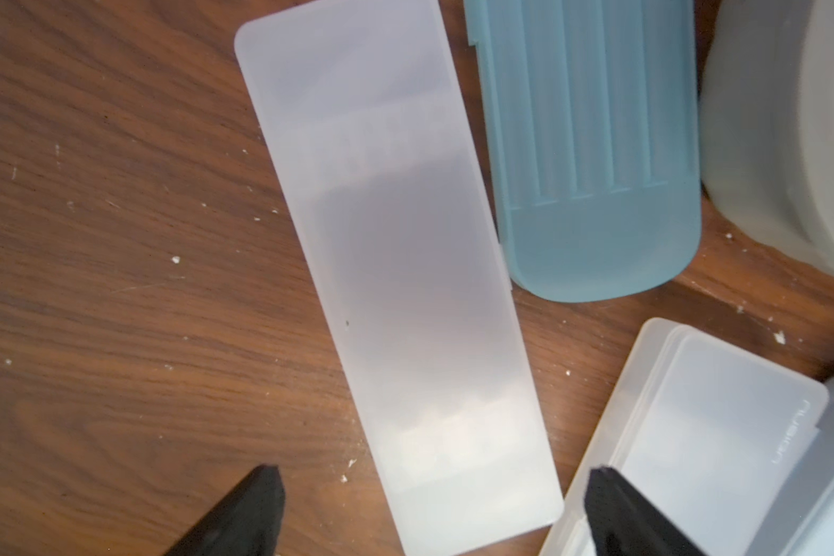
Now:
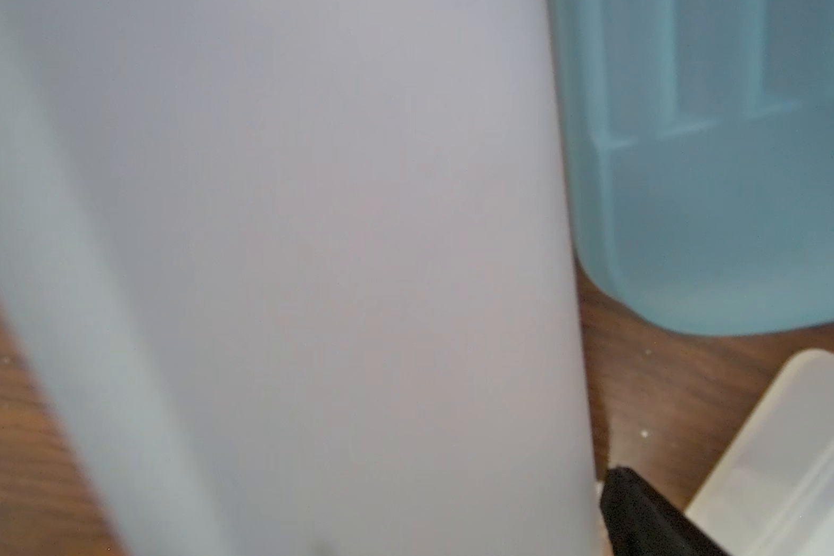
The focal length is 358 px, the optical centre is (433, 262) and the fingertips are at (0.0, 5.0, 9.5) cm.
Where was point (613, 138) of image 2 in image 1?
[512, 205]
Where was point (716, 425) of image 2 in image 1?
[608, 366]
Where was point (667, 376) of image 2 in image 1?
[577, 336]
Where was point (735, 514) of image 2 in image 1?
[619, 416]
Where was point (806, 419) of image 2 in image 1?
[647, 353]
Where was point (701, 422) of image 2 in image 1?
[600, 364]
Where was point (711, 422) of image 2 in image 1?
[605, 364]
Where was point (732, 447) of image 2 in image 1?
[618, 380]
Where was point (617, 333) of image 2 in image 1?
[545, 310]
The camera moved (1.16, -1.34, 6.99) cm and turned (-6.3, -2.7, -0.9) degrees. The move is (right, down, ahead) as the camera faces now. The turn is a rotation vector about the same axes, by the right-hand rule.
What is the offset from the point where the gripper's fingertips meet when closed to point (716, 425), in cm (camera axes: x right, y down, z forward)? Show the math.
Same point in image 1: (608, 366)
Lens distortion: small
Corrected for the turn = (608, 366) rotated by (6.3, 2.7, 0.9) degrees = (623, 329)
Parallax in y = 329 − 425 = -96 px
Pixels from centre = 329 − 262 = 67 px
Depth = (focal length × move down − pixels from centre × move ahead) ÷ parallax = (358 × (-1.34) − 67 × 6.99) ÷ (-96) = (-479.72 − 468.33) ÷ (-96) = -948.05 ÷ (-96) = 9.9 cm
Right of the camera ≈ 7.8 cm
Down from the camera ≈ 4.2 cm
Offset = (right, down, depth) − fingertips = (7.8, 4.2, 9.9) − (0.0, 5.0, 9.5) = (7.8, -0.8, 0.4) cm
Between the fingers? no
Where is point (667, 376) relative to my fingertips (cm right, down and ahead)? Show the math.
Same point in image 1: (577, 336)
Lens distortion: small
Corrected for the turn = (577, 336) rotated by (6.3, 2.7, 0.9) degrees = (593, 299)
Parallax in y = 299 − 376 = -77 px
Pixels from centre = 299 − 262 = 37 px
Depth = (focal length × move down − pixels from centre × move ahead) ÷ parallax = (358 × (-1.34) − 37 × 6.99) ÷ (-77) = (-479.72 − 258.63) ÷ (-77) = -738.35 ÷ (-77) = 9.6 cm
Right of the camera ≈ 6.3 cm
Down from the camera ≈ 2.9 cm
Offset = (right, down, depth) − fingertips = (6.3, 2.9, 9.6) − (0.0, 5.0, 9.5) = (6.3, -2.1, 0.1) cm
Between the fingers? no
